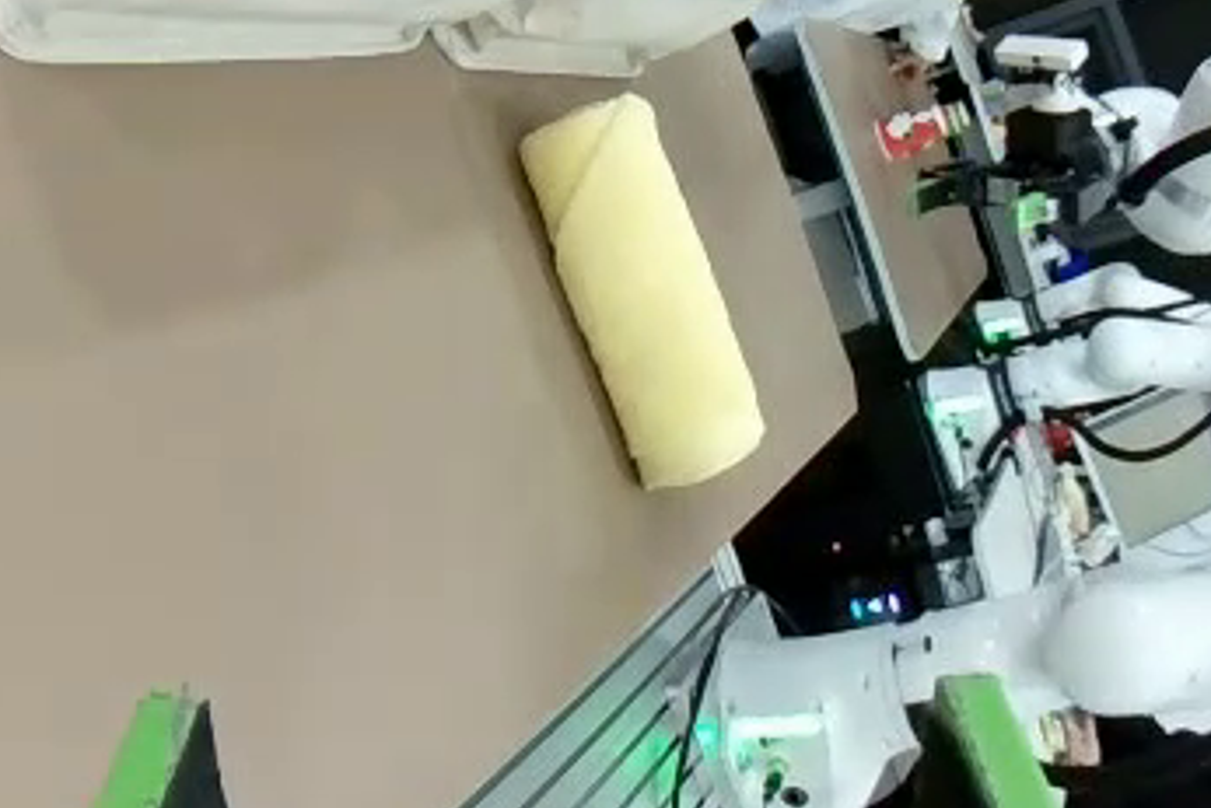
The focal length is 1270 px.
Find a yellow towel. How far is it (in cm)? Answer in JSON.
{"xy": [642, 288], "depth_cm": 66.8}
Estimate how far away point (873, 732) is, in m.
0.998
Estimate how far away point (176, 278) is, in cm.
43.7
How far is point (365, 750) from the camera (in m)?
0.451
